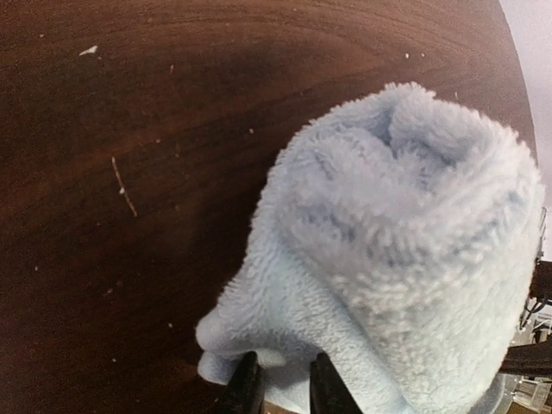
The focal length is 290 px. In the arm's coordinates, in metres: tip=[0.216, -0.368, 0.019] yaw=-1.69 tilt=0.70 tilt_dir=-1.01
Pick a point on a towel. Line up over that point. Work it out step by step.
Towel: pixel (393, 241)
Where the gripper would land: (286, 366)
Gap right in the picture ≈ 0.005 m
Gap up in the picture ≈ 0.047 m
Picture right, in the arm's axes = (cos(yaw), sin(yaw)) = (cos(-1.69), sin(-1.69)) = (-0.119, -0.993)
Picture up, in the arm's axes = (-sin(yaw), cos(yaw)) = (0.993, -0.119)
Move = gap right · picture right + gap up · picture up = 0.005 · (-0.119, -0.993) + 0.047 · (0.993, -0.119) = (0.046, -0.011) m
Goal = tip + move = (0.216, -0.368) + (0.046, -0.011) = (0.262, -0.379) m
Length of the move = √(0.046² + (-0.011)²) = 0.047 m
Lined up before the move (within 0.02 m)? 0.047 ≥ 0.02, so no
